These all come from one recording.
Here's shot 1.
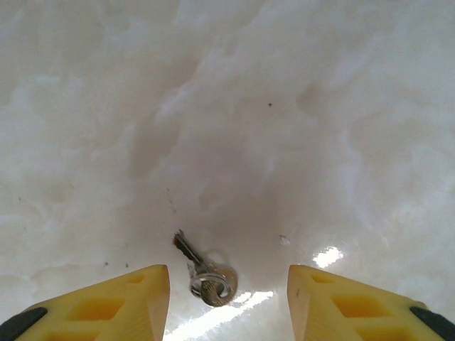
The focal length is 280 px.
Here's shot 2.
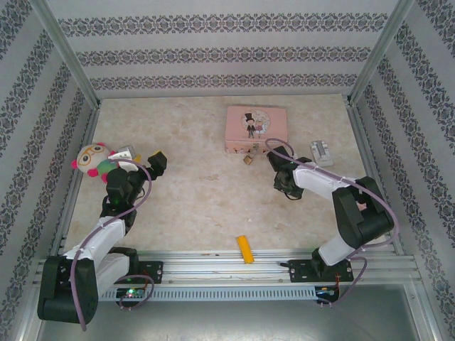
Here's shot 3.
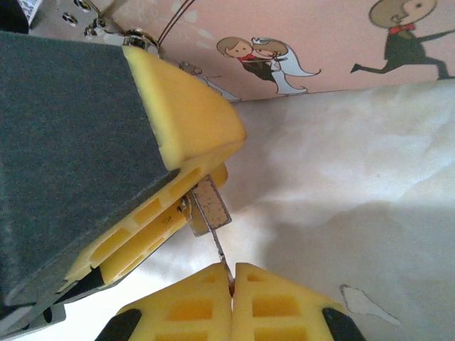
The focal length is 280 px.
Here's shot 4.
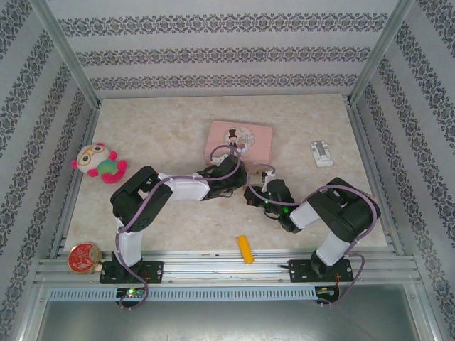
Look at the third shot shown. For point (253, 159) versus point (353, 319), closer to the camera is point (353, 319).
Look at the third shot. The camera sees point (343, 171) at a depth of 0.095 metres.
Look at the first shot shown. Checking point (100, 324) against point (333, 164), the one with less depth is point (100, 324).
